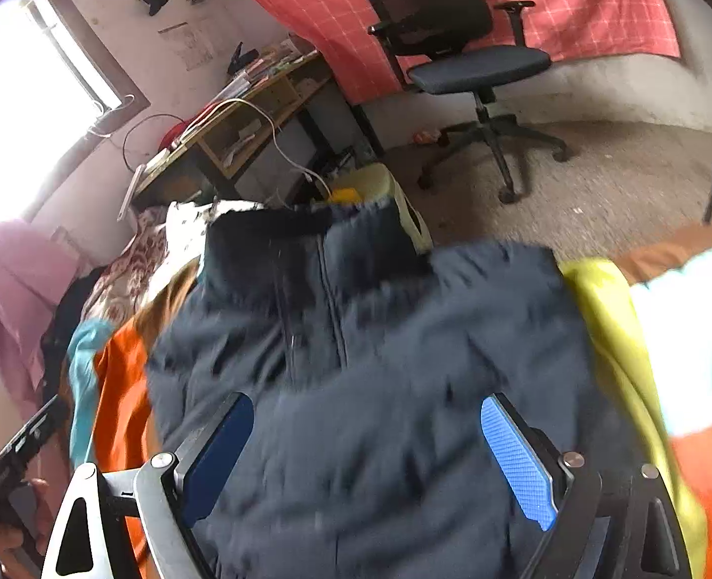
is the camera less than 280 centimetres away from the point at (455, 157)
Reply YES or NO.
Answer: YES.
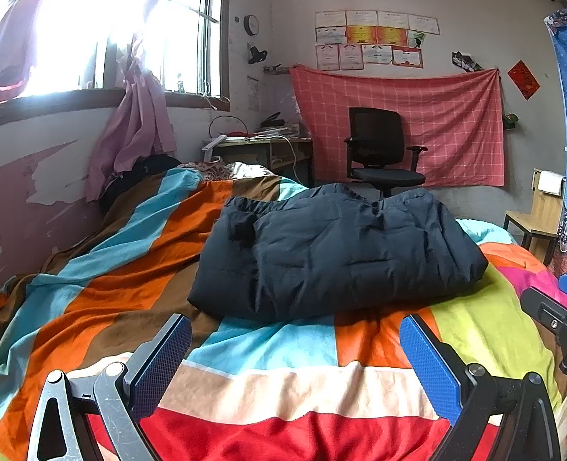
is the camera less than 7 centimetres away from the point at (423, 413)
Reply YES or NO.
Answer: NO.
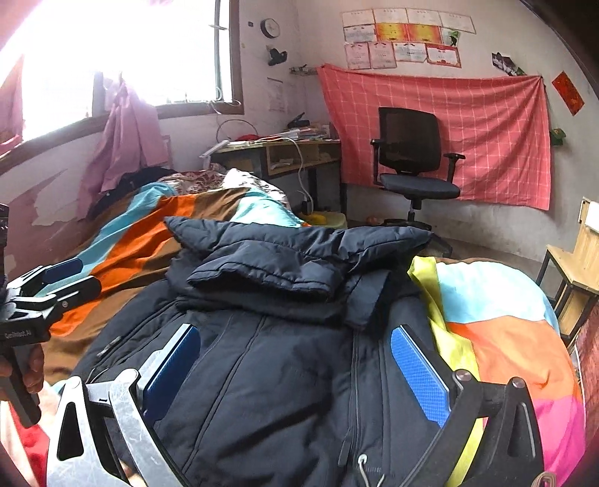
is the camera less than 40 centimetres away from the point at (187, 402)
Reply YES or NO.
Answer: YES.
